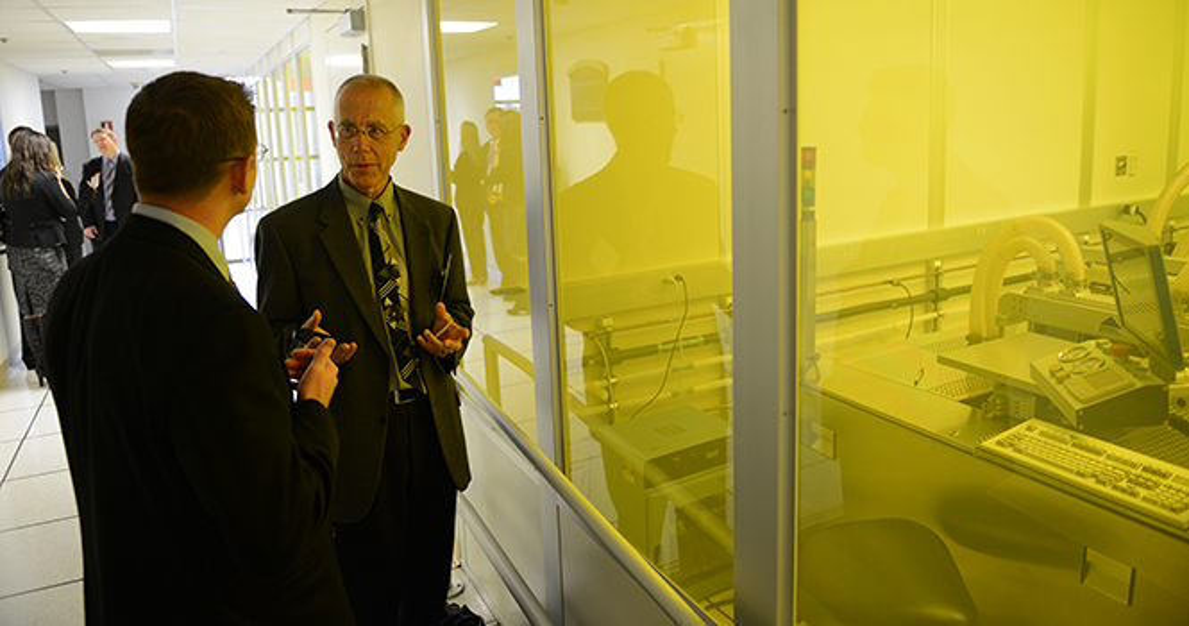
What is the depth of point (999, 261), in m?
1.227
